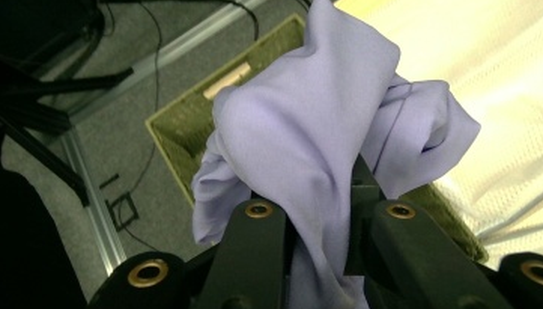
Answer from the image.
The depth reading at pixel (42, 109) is 1.34 m.
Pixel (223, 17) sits 1.34 m from the camera.
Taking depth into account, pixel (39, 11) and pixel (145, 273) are 1.60 m apart.
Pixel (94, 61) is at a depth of 1.44 m.
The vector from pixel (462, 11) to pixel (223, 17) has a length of 1.02 m.
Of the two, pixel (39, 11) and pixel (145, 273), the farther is pixel (39, 11).
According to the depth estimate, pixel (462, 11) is 0.51 m from the camera.
